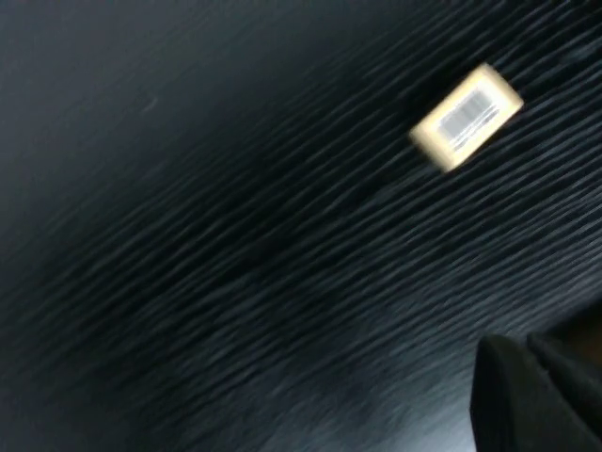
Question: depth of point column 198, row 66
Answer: 20.7 cm

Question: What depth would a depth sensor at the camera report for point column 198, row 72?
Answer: 20.7 cm

